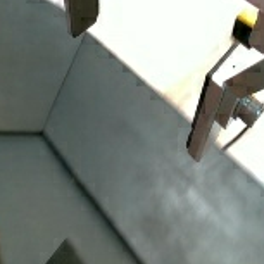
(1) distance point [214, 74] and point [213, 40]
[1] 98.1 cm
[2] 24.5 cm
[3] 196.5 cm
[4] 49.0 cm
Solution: 4
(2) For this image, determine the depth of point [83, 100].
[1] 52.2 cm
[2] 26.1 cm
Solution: 1
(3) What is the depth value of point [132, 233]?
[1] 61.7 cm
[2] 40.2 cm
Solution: 2
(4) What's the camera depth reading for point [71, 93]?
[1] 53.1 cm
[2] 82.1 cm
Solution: 1
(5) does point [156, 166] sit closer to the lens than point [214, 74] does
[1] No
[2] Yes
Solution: 1
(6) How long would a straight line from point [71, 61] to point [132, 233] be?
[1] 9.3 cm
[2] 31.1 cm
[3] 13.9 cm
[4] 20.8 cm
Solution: 2
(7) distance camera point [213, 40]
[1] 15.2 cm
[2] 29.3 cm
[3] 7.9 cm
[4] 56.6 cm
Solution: 4
